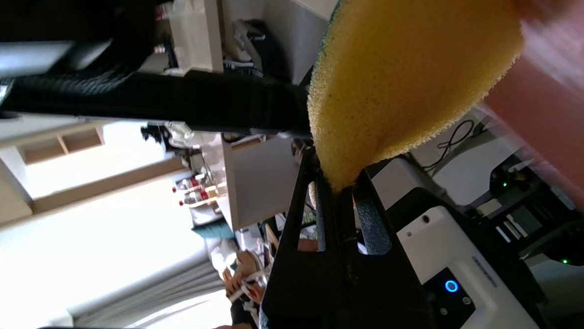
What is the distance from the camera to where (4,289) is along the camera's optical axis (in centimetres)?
321.5

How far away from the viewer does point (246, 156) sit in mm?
1949

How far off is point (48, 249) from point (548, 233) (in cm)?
406.8

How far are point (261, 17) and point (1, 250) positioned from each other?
325.2 cm

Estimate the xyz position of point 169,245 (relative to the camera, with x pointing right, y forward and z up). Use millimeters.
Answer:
(-1539, 3987, -1012)

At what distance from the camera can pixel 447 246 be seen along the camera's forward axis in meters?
0.373

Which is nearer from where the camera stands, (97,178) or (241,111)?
(241,111)

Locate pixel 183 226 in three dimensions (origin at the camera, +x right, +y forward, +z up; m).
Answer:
(-1.351, 3.968, -0.772)

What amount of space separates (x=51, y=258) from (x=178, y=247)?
1306 millimetres

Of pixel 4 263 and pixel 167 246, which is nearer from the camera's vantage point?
pixel 4 263

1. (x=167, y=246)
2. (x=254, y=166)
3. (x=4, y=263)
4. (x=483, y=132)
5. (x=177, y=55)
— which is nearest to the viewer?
(x=483, y=132)

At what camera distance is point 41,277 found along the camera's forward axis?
11.053 ft

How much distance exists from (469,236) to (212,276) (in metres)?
4.560

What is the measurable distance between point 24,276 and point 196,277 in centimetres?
189.0

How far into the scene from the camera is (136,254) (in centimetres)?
381.1

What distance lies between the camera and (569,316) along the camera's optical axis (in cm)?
87.4

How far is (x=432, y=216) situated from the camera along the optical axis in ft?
1.348

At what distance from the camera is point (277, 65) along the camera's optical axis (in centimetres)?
237.9

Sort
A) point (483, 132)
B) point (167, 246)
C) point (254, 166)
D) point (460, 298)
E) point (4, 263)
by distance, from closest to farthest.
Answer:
point (460, 298), point (483, 132), point (254, 166), point (4, 263), point (167, 246)

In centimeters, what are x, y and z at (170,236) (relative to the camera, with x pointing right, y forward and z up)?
(-150.4, 393.0, -88.1)

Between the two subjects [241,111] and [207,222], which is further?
[207,222]

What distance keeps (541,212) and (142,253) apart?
4028mm

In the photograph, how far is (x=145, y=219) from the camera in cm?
366.3
